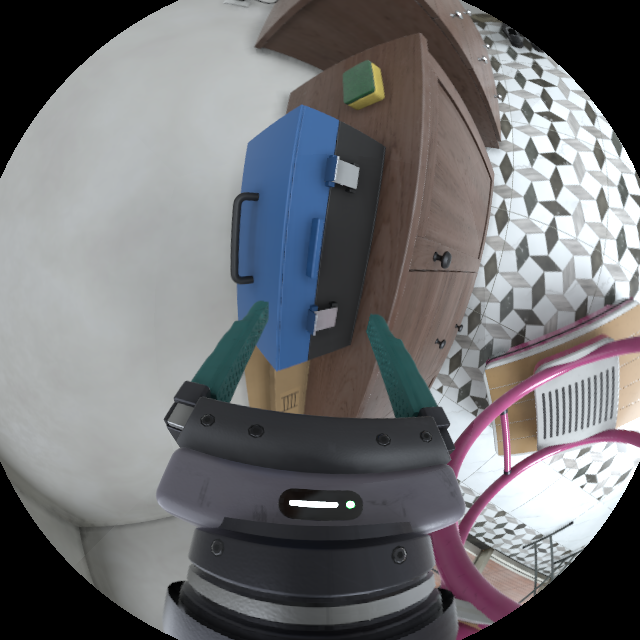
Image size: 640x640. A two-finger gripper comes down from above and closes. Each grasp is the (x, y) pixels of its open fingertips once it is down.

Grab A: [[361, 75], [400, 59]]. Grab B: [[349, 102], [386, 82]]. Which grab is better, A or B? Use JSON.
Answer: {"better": "B", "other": "finger_hits_object"}

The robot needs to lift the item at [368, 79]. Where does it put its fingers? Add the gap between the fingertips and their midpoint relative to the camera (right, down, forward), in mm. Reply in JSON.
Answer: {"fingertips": [[349, 110], [387, 95]], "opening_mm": 83, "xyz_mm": [79, -358, 208]}

